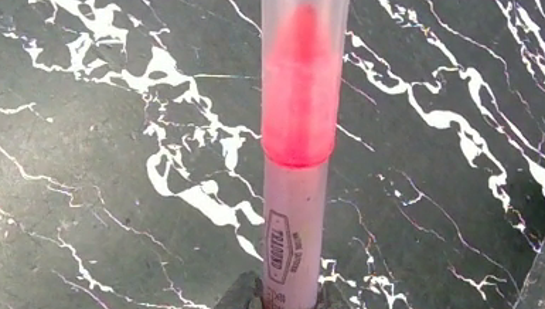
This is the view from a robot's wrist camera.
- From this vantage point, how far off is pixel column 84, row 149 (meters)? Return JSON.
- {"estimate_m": 0.274}
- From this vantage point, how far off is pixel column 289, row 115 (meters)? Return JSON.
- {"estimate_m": 0.098}
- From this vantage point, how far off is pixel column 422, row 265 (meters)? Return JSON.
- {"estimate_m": 0.335}
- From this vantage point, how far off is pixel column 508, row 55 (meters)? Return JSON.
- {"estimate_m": 0.427}
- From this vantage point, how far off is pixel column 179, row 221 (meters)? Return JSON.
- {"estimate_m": 0.282}
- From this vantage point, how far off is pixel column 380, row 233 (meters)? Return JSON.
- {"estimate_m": 0.330}
